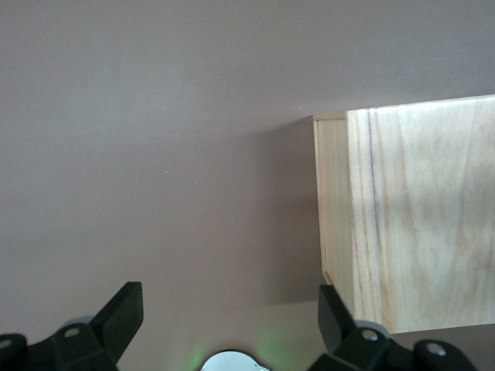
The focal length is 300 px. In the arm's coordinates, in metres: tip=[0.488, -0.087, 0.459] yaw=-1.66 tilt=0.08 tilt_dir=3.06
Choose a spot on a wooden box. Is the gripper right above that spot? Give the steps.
Wooden box: pixel (418, 217)
Where the gripper would land: (245, 181)
Error right in the picture ≈ 0.249 m
Error up in the picture ≈ -0.027 m
Picture right, in the arm's axes = (cos(yaw), sin(yaw)) = (cos(-1.66), sin(-1.66)) = (-0.089, -0.996)
Picture up, in the arm's axes = (-sin(yaw), cos(yaw)) = (0.996, -0.089)
Move = error right · picture right + error up · picture up = 0.249 · (-0.089, -0.996) + (-0.027) · (0.996, -0.089) = (-0.049, -0.246) m
Goal = tip + move = (0.488, -0.087) + (-0.049, -0.246) = (0.439, -0.333) m
Distance to move = √((-0.049)² + (-0.246)²) = 0.251 m
Lined up (within 0.02 m)? 0.251 ≥ 0.02, so no
